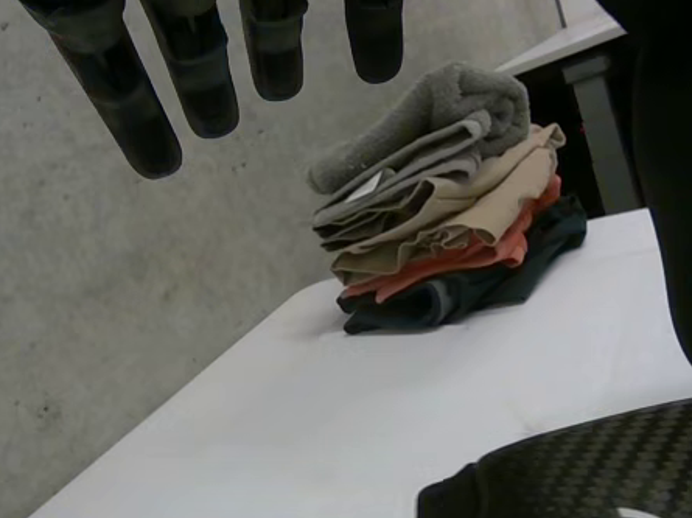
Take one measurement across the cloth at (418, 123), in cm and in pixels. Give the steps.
Actual size ≈ 18.1 cm
Opposite edges: (342, 144), (525, 95)
Size in pixels = sqrt((525 - 342)^2 + (144 - 95)^2) = 189 px
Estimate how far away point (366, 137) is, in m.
0.58
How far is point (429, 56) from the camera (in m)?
1.46
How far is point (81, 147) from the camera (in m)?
0.70
